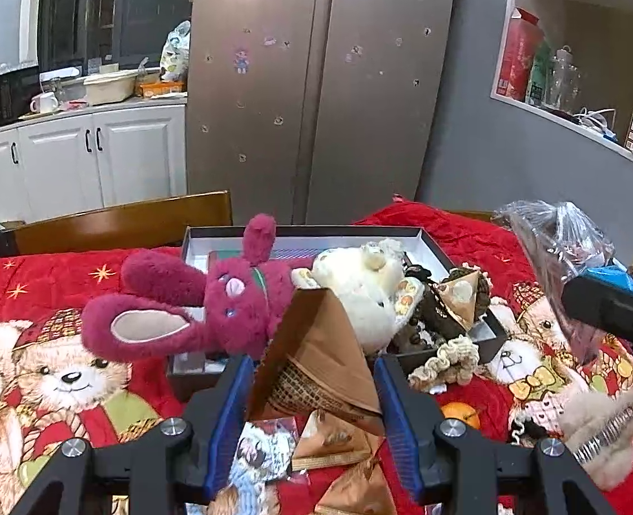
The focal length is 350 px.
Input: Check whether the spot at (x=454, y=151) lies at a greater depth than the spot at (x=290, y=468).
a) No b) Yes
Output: b
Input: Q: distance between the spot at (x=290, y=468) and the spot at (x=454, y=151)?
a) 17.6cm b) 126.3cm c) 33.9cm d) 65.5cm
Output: b
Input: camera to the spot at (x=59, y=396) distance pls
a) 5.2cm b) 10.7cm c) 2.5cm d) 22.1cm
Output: d
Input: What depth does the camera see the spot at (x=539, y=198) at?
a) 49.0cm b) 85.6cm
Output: b
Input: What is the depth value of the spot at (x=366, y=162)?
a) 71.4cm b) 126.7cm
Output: b
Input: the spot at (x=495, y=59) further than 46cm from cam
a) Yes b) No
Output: a
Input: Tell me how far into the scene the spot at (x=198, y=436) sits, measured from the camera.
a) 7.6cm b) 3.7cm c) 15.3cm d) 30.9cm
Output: a
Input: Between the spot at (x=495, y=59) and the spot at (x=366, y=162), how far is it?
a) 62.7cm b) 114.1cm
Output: a
